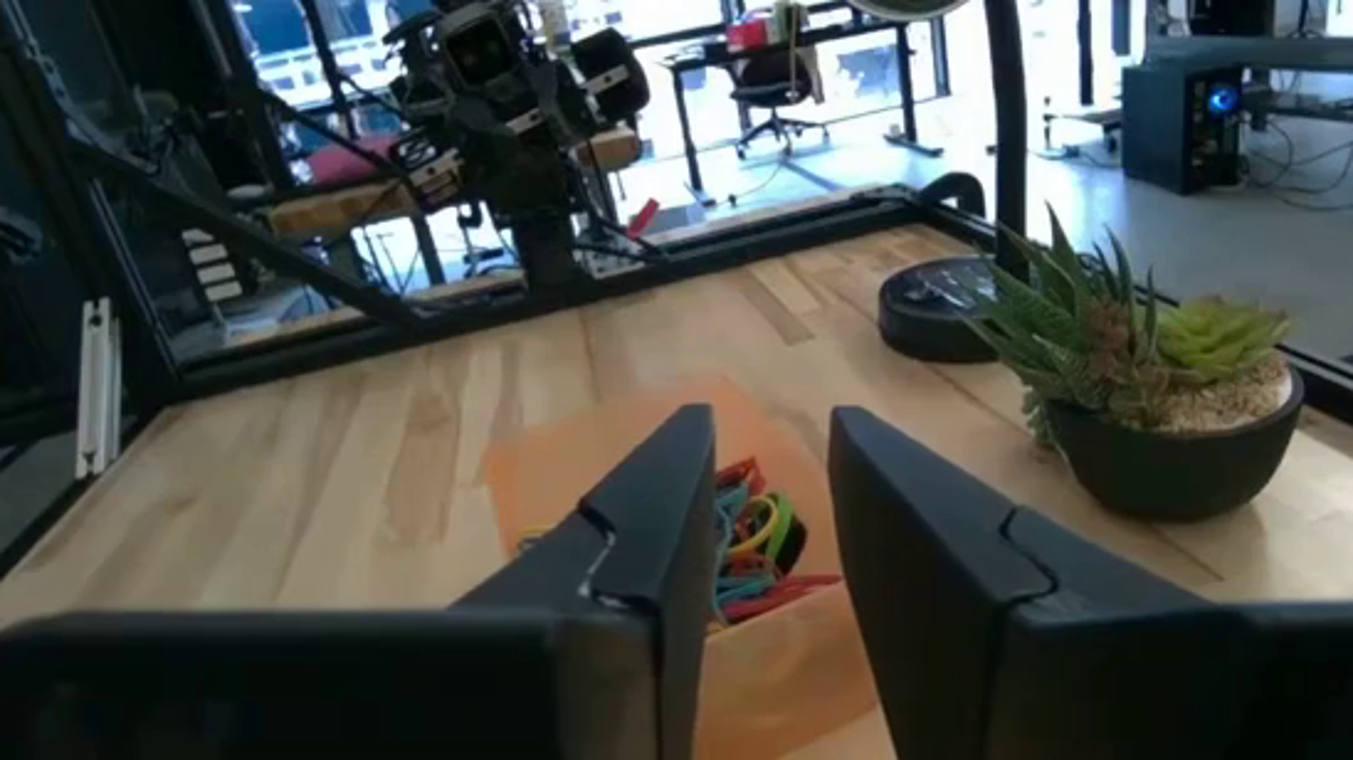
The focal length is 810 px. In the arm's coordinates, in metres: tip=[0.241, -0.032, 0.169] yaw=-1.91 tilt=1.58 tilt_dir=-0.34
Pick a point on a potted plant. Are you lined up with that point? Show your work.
Potted plant: at (1164, 400)
Where the gripper would land if it went straight down: below the image
Offset right in the image ≈ 0.150 m
Offset up in the image ≈ 0.203 m
Image right, in the arm's axes = (cos(yaw), sin(yaw)) = (cos(-1.91), sin(-1.91)) = (-0.333, -0.943)
Image up, in the arm's axes = (-sin(yaw), cos(yaw)) = (0.943, -0.333)
Move = offset right × image right + offset up × image up = 0.150 × (-0.333, -0.943) + 0.203 × (0.943, -0.333) = (0.141, -0.209) m
Goal = tip + move = (0.241, -0.032) + (0.141, -0.209) = (0.382, -0.241) m
Distance to move = √(0.141² + (-0.209)²) = 0.252 m
Lined up (within 0.02 m)? 0.252 ≥ 0.02, so no
